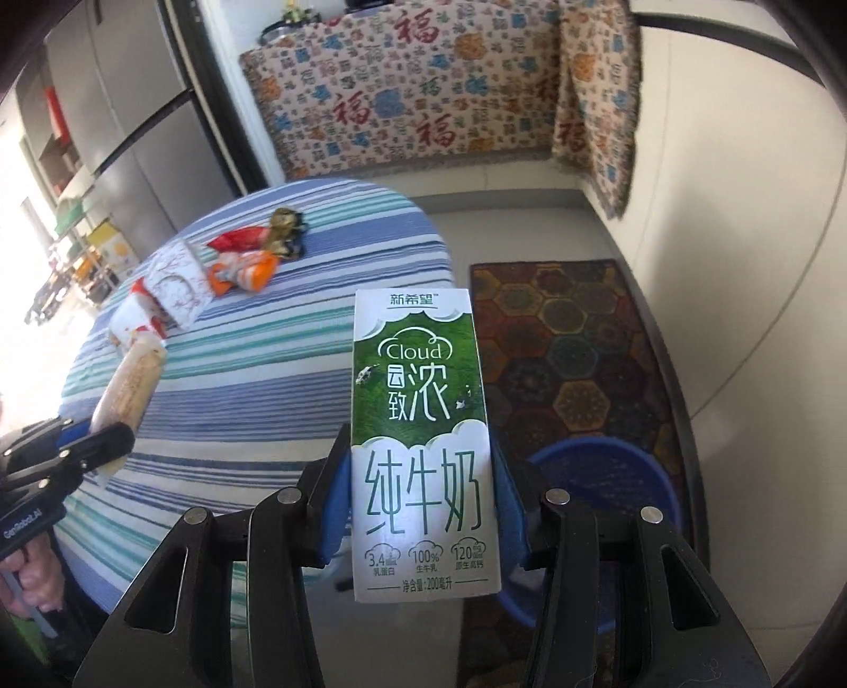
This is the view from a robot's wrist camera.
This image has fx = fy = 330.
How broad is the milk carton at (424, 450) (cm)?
4.8 cm
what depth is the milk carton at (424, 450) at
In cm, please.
10.7 cm
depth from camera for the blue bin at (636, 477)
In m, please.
0.354 m
